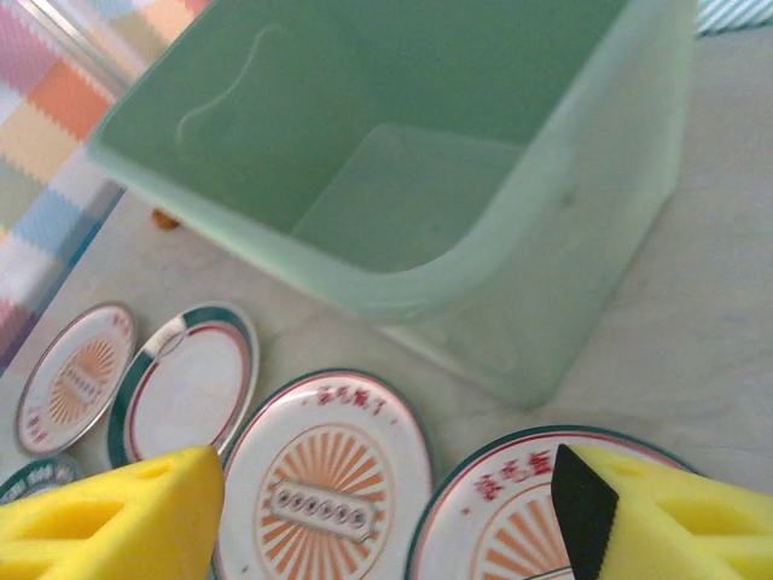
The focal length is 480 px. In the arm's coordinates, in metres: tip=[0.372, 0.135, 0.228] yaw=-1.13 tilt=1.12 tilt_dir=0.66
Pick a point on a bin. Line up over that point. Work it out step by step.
Bin: at (399, 157)
Going straight down, the gripper lands at: (553, 566)
Gap right in the picture ≈ -0.075 m
Gap up in the picture ≈ 0.356 m
Picture right, in the arm's axes = (cos(yaw), sin(yaw)) = (cos(-1.13), sin(-1.13)) = (0.427, -0.904)
Picture up, in the arm's axes = (-sin(yaw), cos(yaw)) = (0.904, 0.427)
Move = gap right * picture right + gap up * picture up = -0.075 * (0.427, -0.904) + 0.356 * (0.904, 0.427) = (0.290, 0.220) m
Goal = tip + move = (0.372, 0.135) + (0.290, 0.220) = (0.662, 0.355) m
Distance to move = sqrt(0.290^2 + 0.220^2) = 0.364 m
Lined up before the move (within 0.02 m)? 0.364 >= 0.02, so no
